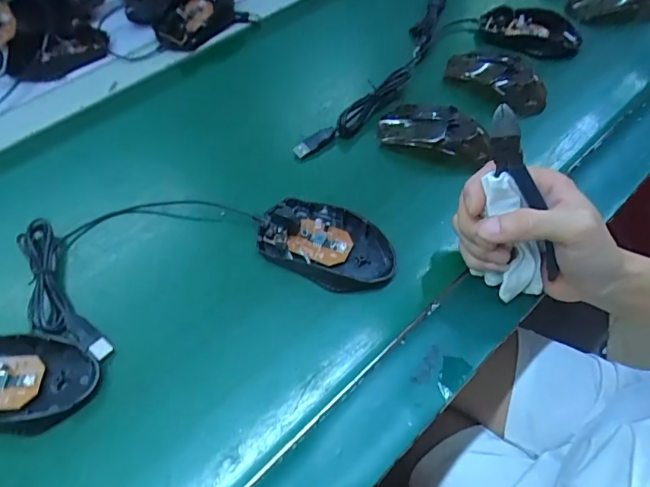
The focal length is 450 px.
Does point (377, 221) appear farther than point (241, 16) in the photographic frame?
No

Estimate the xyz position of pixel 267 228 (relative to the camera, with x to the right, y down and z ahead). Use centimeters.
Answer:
(-4.8, -1.2, 38.1)

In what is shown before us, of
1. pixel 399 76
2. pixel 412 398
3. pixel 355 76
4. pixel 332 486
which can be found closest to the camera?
pixel 332 486

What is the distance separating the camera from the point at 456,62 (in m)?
0.49

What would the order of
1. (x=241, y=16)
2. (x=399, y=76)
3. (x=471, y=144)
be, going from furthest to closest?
(x=241, y=16) → (x=399, y=76) → (x=471, y=144)

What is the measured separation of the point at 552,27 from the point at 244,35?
0.36 meters

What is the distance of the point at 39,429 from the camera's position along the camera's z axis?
0.30m

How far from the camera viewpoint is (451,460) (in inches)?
18.52

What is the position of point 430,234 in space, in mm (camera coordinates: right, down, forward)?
(102, -9, 439)

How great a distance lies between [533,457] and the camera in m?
0.47

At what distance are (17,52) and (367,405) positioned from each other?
0.50m

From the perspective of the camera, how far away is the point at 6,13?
0.46 meters

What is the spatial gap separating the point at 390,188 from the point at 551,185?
153 mm

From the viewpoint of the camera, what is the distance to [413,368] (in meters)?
0.32

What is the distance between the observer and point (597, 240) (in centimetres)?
28.4

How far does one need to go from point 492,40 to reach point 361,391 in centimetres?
42.3

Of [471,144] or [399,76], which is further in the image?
[399,76]

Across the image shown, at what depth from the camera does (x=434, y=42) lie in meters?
0.52

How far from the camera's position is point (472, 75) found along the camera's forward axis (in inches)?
19.25

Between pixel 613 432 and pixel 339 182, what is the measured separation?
0.34 metres

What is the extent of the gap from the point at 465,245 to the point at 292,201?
0.15 metres

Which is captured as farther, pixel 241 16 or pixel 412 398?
pixel 241 16

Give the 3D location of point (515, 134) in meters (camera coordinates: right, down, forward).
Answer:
(0.122, -0.070, 0.289)
